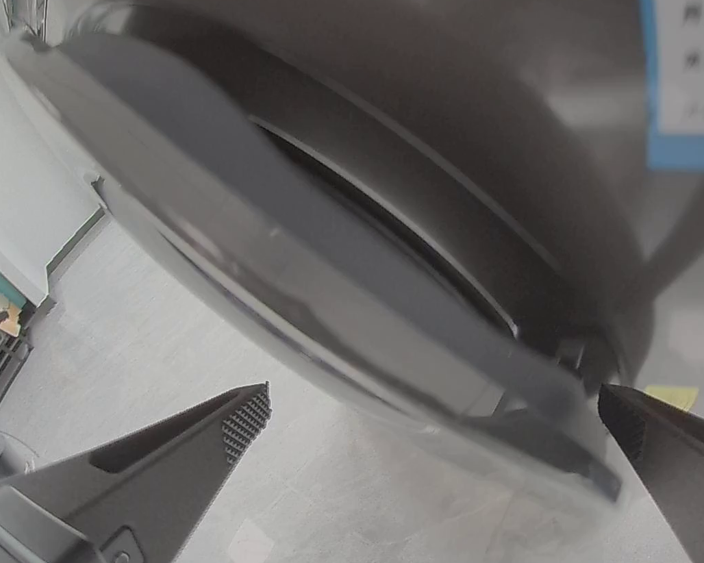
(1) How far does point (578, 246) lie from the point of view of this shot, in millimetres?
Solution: 67 mm
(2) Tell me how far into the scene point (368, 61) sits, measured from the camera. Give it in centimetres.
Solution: 6.1 cm
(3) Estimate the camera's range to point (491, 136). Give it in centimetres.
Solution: 5.9 cm
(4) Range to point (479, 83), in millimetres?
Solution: 52 mm
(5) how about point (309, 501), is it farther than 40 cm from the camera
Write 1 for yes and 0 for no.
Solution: 1
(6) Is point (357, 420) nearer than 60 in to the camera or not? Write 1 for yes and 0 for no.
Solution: 1
